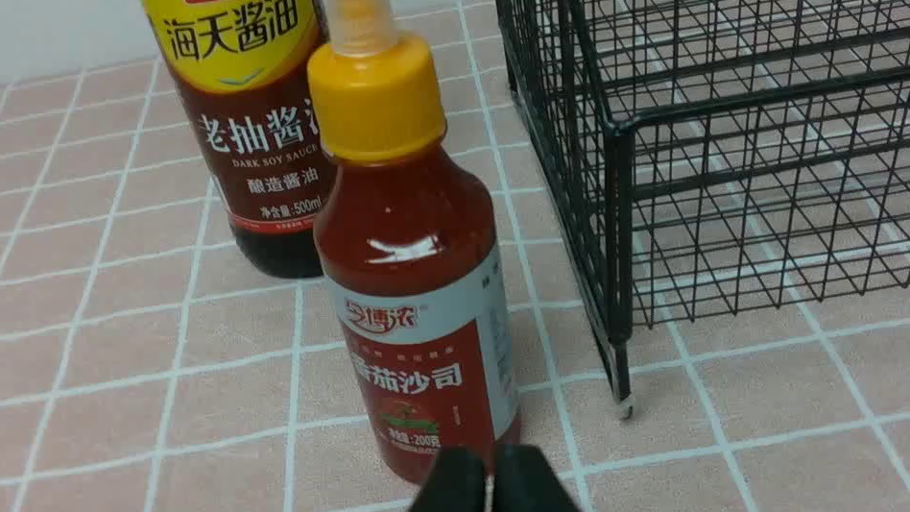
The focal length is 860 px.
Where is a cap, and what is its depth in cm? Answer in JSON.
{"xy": [374, 88], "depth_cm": 19.9}
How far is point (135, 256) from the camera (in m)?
0.406
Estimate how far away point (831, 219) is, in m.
0.362
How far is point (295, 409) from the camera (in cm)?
32.2
